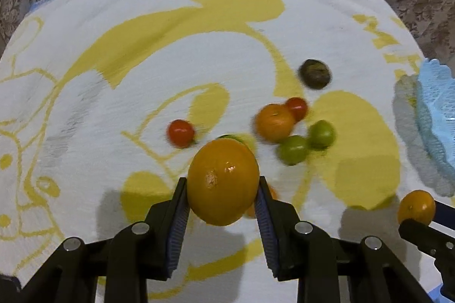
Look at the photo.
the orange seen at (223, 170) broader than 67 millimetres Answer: Nope.
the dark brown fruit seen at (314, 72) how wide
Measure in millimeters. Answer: I'd say 39 millimetres.
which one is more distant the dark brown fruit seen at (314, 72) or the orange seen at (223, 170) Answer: I'd go with the dark brown fruit.
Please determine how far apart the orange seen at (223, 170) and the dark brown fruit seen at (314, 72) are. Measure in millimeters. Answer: About 210 millimetres, straight-line.
